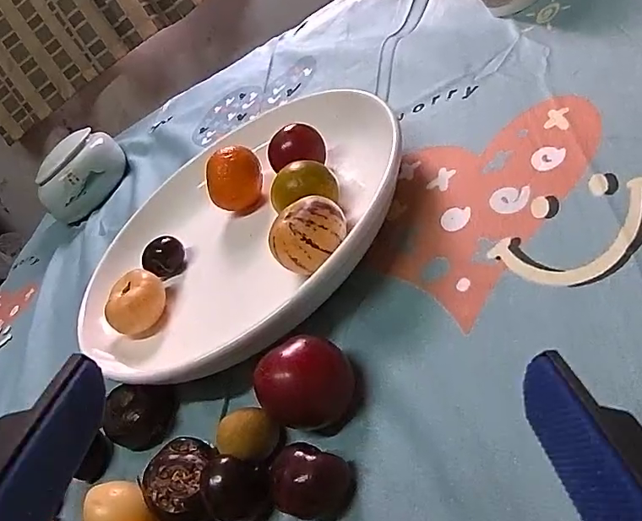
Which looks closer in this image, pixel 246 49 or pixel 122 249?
pixel 122 249

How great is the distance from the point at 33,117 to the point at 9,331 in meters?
0.961

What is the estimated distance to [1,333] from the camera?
0.531 meters

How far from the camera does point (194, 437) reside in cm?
23.1

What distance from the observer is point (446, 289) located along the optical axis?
22.9 centimetres

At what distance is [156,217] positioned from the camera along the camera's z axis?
1.390 ft

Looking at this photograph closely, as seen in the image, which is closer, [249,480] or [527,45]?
[249,480]

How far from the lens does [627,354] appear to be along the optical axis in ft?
0.506

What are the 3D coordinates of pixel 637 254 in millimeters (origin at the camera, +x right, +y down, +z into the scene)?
(122, 0, 175)

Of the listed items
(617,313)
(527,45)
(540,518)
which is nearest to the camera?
(540,518)

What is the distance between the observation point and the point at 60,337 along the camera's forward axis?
42.9 cm

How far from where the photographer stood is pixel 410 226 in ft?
0.889

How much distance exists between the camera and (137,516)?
20.5 cm

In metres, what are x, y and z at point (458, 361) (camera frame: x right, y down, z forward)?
(0.054, 0.041, 0.199)

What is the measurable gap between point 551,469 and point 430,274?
115mm

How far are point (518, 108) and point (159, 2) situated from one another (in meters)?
1.002

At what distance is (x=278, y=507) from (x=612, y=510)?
0.464ft

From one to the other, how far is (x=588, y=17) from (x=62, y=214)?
2.136ft

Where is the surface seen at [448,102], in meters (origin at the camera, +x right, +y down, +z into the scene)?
(0.086, -0.105, 0.331)

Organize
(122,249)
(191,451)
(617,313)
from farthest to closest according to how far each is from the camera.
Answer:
(122,249)
(191,451)
(617,313)

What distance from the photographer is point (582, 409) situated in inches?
3.40

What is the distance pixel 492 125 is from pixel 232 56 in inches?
41.40

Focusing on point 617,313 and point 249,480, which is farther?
point 249,480
